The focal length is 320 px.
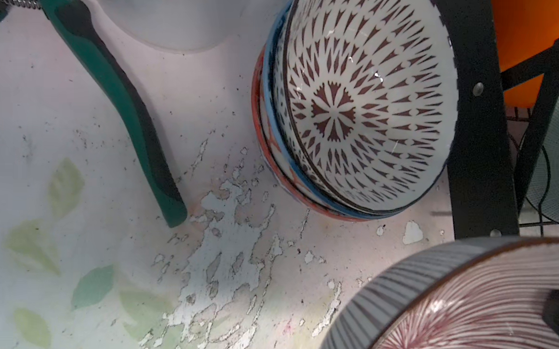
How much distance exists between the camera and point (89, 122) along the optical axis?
7.95 inches

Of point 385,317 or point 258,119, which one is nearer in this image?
point 385,317

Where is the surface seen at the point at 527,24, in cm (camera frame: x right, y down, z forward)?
(17.6, -9.7, 23.1)

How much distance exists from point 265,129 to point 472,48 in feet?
0.562

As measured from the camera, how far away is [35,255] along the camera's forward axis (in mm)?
178

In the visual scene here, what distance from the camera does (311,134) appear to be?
19.4 cm

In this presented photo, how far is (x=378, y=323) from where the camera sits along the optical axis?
64 mm

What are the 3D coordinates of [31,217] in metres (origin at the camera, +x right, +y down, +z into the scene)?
(-0.133, 0.023, 0.182)

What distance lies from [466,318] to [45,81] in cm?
24.4

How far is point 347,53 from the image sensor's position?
203 mm

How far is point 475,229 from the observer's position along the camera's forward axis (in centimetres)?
21.4

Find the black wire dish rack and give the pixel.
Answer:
[476,118]

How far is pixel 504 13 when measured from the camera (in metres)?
0.247

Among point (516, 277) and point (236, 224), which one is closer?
point (516, 277)

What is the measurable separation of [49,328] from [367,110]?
0.716 feet

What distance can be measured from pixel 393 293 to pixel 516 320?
0.078 meters

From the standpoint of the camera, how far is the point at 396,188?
17.9 centimetres

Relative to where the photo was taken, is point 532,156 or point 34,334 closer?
point 34,334
